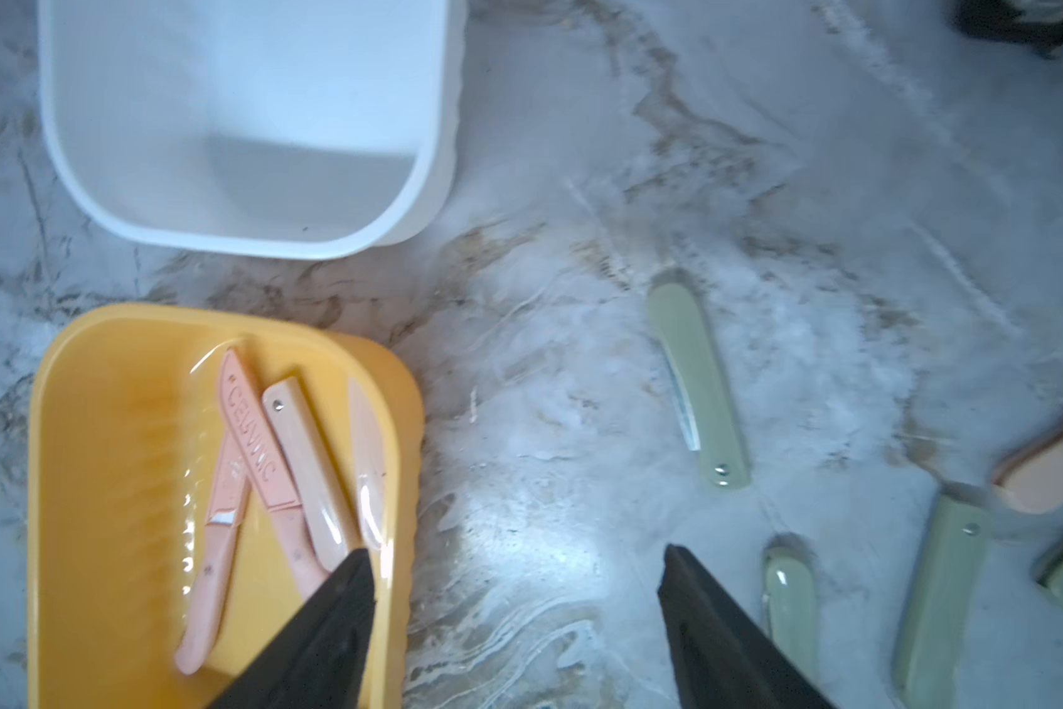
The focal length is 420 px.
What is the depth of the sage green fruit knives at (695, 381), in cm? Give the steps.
Physical size: about 2.4 cm
Edge pixels: (674, 388), (725, 372)
Apparent size = sqrt((725 - 674)^2 + (388 - 372)^2) = 53 px
Distance = focal length * physical size / apparent size = 420 * 2.4 / 53 = 19.0 cm
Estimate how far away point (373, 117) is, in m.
0.22
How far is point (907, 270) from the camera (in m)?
0.20
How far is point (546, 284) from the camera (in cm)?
21.5
